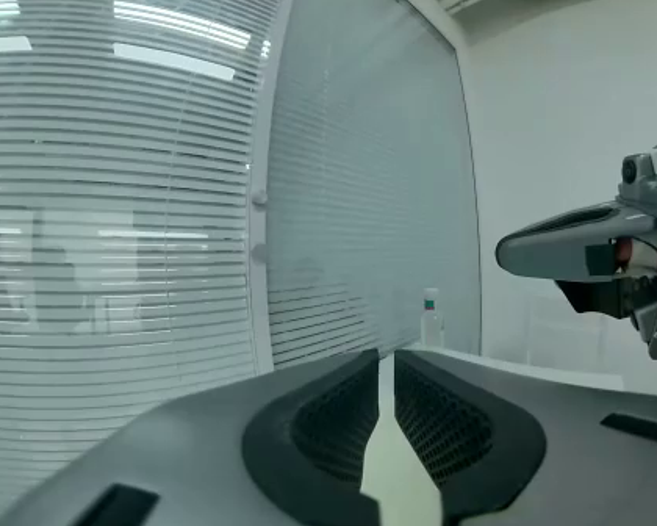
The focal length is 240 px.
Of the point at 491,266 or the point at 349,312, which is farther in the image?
the point at 491,266

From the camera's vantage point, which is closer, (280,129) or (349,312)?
(280,129)

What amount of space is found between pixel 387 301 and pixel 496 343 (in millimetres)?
782

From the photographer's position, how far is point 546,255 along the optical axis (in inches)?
3.64

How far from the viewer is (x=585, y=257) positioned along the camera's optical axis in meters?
0.08

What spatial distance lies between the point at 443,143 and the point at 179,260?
98.1cm

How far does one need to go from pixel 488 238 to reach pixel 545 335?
538 millimetres

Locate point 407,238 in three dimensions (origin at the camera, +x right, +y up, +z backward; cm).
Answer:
(25.0, 7.7, -71.7)

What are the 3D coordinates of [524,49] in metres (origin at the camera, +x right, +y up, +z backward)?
(0.925, 1.085, -0.634)

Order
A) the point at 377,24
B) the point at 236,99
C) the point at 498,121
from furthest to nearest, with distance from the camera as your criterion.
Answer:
1. the point at 498,121
2. the point at 377,24
3. the point at 236,99

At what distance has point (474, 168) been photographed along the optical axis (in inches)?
38.31

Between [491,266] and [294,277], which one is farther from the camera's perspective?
[491,266]

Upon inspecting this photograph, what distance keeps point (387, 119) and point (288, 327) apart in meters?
0.67

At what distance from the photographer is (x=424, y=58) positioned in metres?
0.75

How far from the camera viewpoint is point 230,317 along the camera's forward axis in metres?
0.45

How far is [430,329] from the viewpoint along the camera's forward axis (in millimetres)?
599

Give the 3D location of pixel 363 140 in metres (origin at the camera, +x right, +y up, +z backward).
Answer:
(0.089, 0.348, -0.608)

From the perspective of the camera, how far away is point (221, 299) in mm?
447

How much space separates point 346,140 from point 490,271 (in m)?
0.92

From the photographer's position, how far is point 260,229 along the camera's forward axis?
18.67 inches

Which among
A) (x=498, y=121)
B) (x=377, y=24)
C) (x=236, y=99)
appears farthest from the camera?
(x=498, y=121)

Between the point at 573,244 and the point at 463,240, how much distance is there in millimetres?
971

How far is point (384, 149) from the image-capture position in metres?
0.65
